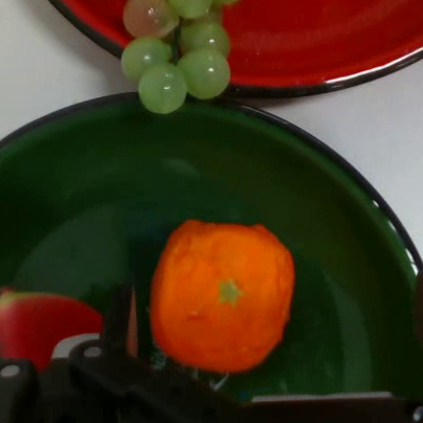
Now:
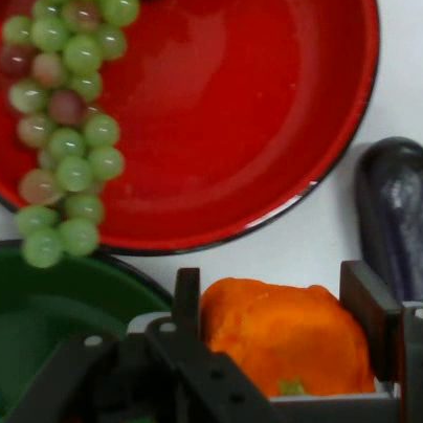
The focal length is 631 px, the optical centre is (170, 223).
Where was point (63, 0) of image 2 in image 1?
out of view
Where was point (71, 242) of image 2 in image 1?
[197, 78]
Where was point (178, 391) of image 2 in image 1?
on the gripper
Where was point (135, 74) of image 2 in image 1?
out of view
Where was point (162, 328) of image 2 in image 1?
on the gripper
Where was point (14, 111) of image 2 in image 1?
out of view
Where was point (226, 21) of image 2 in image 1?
out of view
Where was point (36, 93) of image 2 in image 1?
out of view
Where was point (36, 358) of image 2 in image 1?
[156, 241]
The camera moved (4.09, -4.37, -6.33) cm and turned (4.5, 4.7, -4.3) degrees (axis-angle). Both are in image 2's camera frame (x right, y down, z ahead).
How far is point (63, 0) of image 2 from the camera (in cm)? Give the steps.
In image 1: out of view, so can't triangulate
Estimated depth ≈ 32.1 cm
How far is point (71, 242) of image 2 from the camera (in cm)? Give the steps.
In image 1: (197, 78)
Lens distortion: small
Without the rotation = (197, 78) rotated by (-4.5, -4.7, 4.3) degrees = (154, 130)
Parallax in y = 130 - 242 = -112 px
Pixels from centre = 130 - 223 = -93 px
Depth = (focal length · move down - pixels from centre · move ahead) / parallax = (631 · (-4.37) - (-93) · (-6.33)) / (-112) = (-2757.47 - 588.69) / (-112) = -3346.16 / (-112) = 29.9 cm
